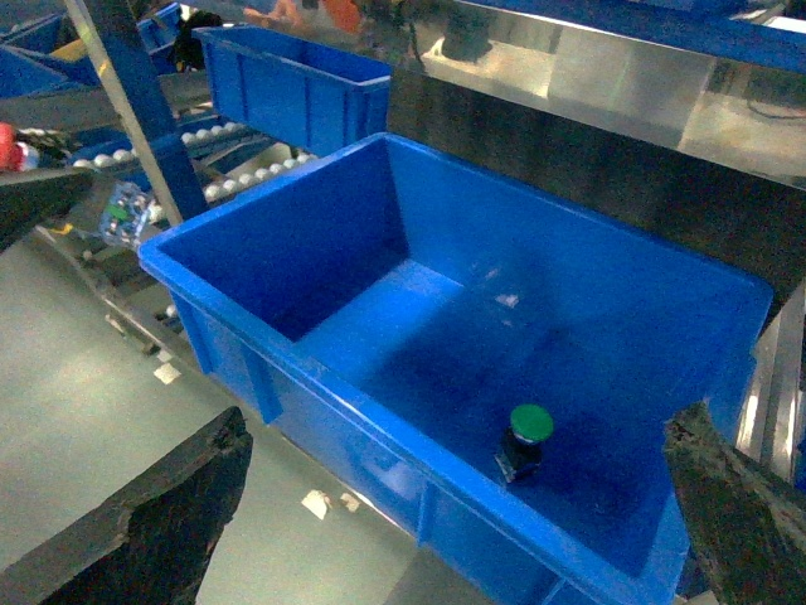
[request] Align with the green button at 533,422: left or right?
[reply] Right
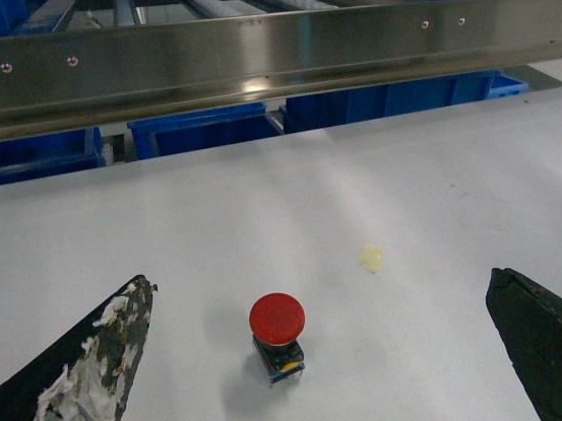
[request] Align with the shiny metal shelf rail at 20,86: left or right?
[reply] Left
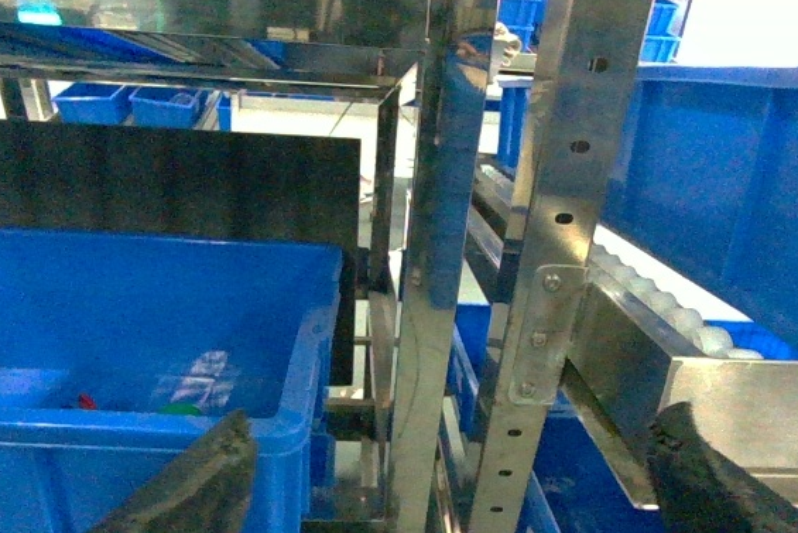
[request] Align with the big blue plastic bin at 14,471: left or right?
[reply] Left
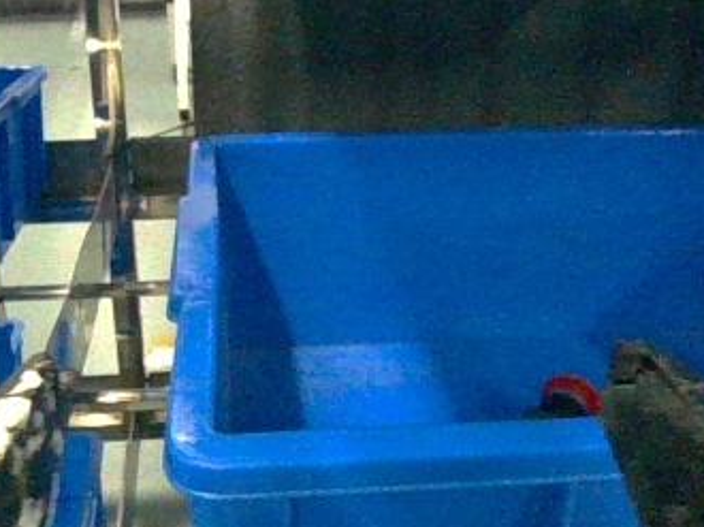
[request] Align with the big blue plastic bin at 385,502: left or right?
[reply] Right
